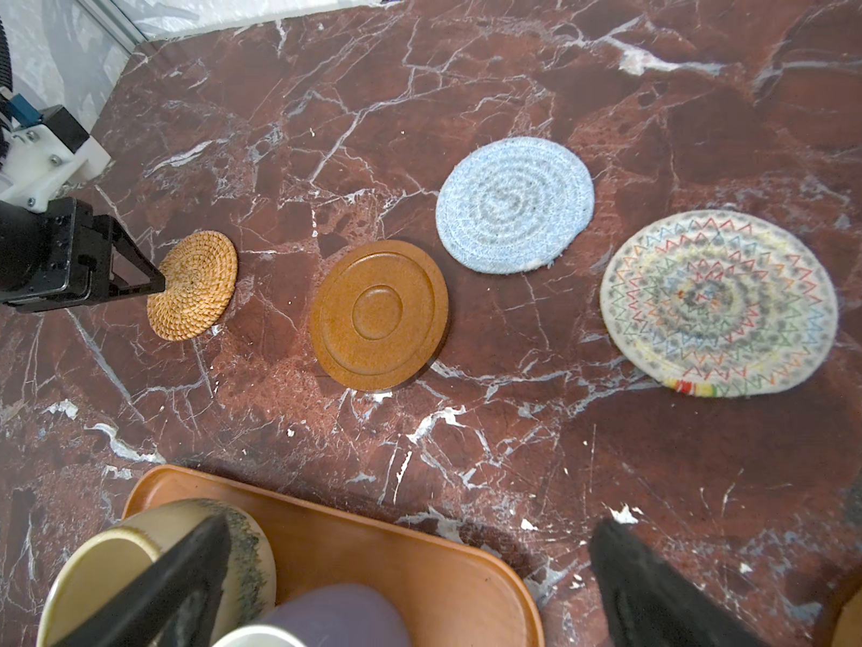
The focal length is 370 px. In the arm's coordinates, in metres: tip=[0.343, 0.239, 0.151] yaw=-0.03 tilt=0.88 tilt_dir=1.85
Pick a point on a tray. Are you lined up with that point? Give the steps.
Tray: at (463, 600)
Going straight down, the gripper lands at: (481, 498)
Gap right in the image ≈ -0.014 m
Gap up in the image ≈ -0.048 m
Image right, in the arm's axes = (cos(yaw), sin(yaw)) = (cos(-0.03), sin(-0.03)) = (1.000, -0.030)
Image up, in the arm's axes = (-sin(yaw), cos(yaw)) = (0.030, 1.000)
Move = gap right * image right + gap up * image up = -0.014 * (1.000, -0.030) + (-0.048) * (0.030, 1.000) = (-0.015, -0.048) m
New position = tip + move = (0.343, 0.239) + (-0.015, -0.048) = (0.328, 0.191) m
Length of the move = sqrt((-0.015)^2 + (-0.048)^2) = 0.050 m
Lined up (within 0.02 m)? 0.050 >= 0.02, so no
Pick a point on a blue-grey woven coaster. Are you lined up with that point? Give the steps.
Blue-grey woven coaster: at (516, 194)
Going straight down, the gripper lands at: (481, 498)
Gap right in the image ≈ 0.042 m
Gap up in the image ≈ 0.189 m
Image right, in the arm's axes = (cos(yaw), sin(yaw)) = (cos(-0.03), sin(-0.03)) = (1.000, -0.030)
Image up, in the arm's axes = (-sin(yaw), cos(yaw)) = (0.030, 1.000)
Move = gap right * image right + gap up * image up = 0.042 * (1.000, -0.030) + 0.189 * (0.030, 1.000) = (0.048, 0.188) m
New position = tip + move = (0.343, 0.239) + (0.048, 0.188) = (0.391, 0.427) m
Length of the move = sqrt(0.048^2 + 0.188^2) = 0.194 m
Lined up (within 0.02 m)? 0.194 >= 0.02, so no
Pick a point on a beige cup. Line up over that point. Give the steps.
Beige cup: at (122, 551)
Going straight down, the gripper lands at: (481, 498)
Gap right in the image ≈ -0.179 m
Gap up in the image ≈ -0.021 m
Image right, in the arm's axes = (cos(yaw), sin(yaw)) = (cos(-0.03), sin(-0.03)) = (1.000, -0.030)
Image up, in the arm's axes = (-sin(yaw), cos(yaw)) = (0.030, 1.000)
Move = gap right * image right + gap up * image up = -0.179 * (1.000, -0.030) + (-0.021) * (0.030, 1.000) = (-0.180, -0.016) m
New position = tip + move = (0.343, 0.239) + (-0.180, -0.016) = (0.163, 0.223) m
Length of the move = sqrt((-0.180)^2 + (-0.016)^2) = 0.181 m
Lined up to begin with (within 0.02 m)? 0.181 >= 0.02, so no
